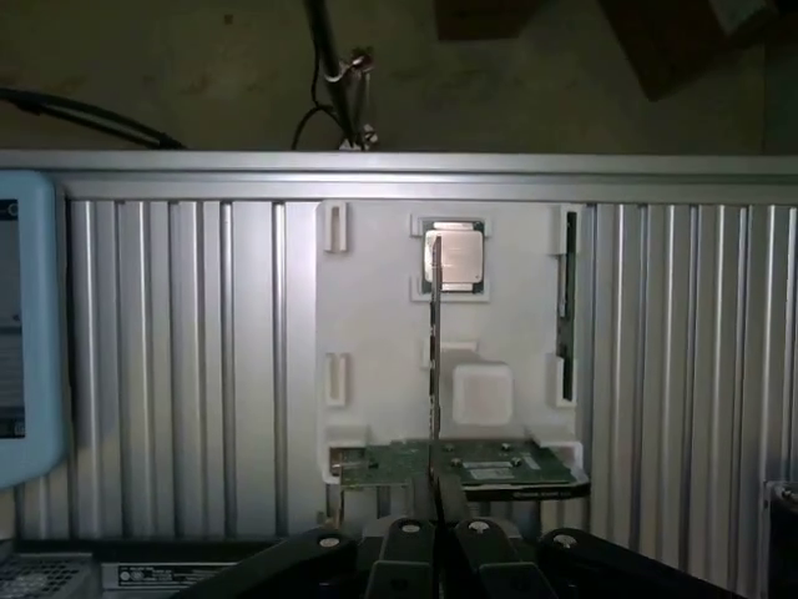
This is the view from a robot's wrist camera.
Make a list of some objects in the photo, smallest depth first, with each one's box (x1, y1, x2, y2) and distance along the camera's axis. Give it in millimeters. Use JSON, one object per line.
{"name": "light blue tablet", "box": [0, 171, 66, 488], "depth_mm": 321}
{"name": "silver CPU chip", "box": [424, 222, 484, 293], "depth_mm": 346}
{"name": "brown cardboard box", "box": [600, 0, 779, 100], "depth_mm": 1081}

